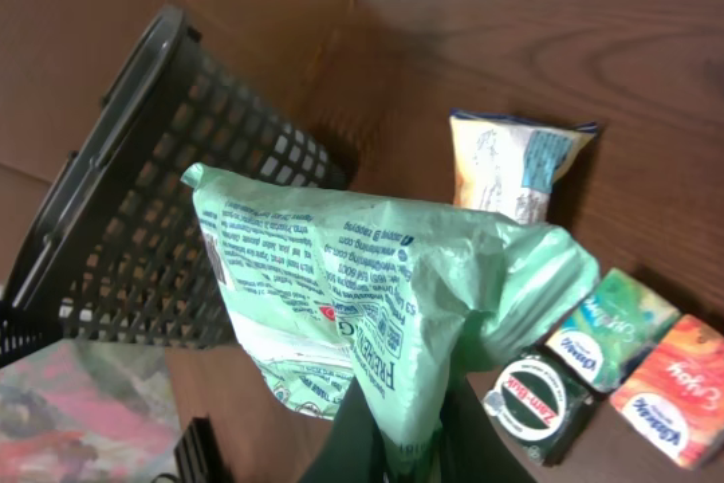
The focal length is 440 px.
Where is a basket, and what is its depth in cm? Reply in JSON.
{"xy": [113, 274], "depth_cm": 48.2}
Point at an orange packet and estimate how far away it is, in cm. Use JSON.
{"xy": [700, 384], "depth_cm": 24.5}
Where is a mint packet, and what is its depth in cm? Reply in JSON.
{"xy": [405, 289], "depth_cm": 7.9}
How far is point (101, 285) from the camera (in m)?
0.484
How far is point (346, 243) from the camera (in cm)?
9.2
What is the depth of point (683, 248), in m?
0.303
